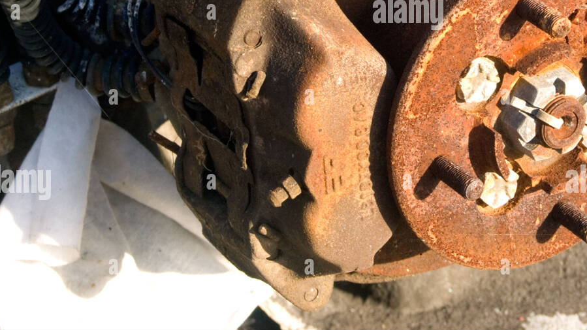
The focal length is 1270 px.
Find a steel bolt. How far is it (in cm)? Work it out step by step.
Position in the image: (543, 16)
Opposite edges: (518, 1), (568, 32)
Apparent span = sqrt((568 - 518)^2 + (32 - 1)^2) = 59 px
Actual span ≈ 2.6 cm
Depth = focal length * actual span / apparent span = 1270 * 2.6 / 59 = 56.0 cm
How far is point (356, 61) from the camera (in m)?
0.561
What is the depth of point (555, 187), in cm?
61.9
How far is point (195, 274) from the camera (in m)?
0.783
